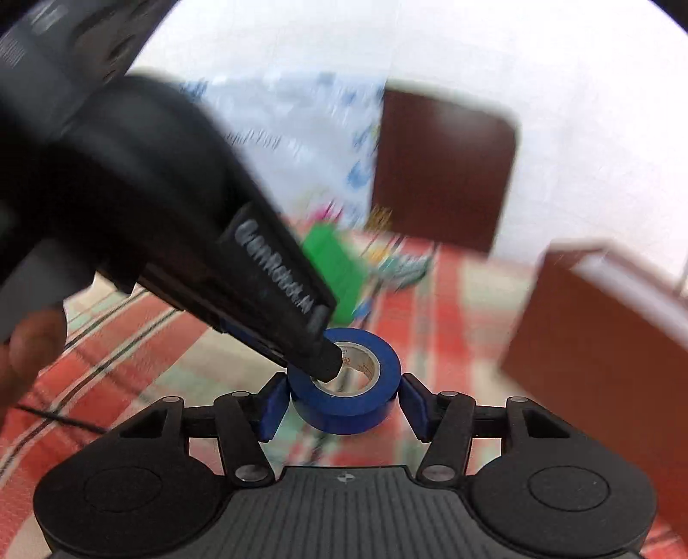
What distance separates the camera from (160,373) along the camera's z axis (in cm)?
17.8

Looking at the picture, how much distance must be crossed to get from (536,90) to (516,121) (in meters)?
0.074

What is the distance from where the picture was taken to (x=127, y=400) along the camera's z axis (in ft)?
0.497

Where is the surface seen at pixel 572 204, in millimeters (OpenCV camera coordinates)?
(362, -161, 408)

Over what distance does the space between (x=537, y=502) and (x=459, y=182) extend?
454mm

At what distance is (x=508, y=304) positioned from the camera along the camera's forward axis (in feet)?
1.035

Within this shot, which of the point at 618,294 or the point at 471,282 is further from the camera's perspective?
the point at 471,282

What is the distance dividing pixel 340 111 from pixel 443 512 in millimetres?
489

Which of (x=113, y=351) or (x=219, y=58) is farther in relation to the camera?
(x=219, y=58)

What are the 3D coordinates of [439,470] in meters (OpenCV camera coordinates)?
(0.019, 0.035, 0.058)

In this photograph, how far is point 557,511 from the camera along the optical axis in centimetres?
3.8

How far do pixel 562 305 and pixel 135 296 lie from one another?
1.113 ft

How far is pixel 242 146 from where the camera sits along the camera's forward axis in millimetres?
462

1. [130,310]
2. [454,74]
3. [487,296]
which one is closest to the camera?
[130,310]

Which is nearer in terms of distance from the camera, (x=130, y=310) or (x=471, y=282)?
(x=130, y=310)

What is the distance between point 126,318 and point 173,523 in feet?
0.788

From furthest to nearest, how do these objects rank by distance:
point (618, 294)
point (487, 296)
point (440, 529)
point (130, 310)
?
point (487, 296), point (130, 310), point (618, 294), point (440, 529)

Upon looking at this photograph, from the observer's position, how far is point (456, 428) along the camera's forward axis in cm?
7.5

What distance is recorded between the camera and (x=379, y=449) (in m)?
0.159

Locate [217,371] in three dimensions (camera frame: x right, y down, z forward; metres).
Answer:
(-0.087, 0.045, 0.192)

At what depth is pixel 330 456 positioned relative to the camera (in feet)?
0.497

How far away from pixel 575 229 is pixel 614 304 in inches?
15.62

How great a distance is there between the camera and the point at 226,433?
0.229 feet
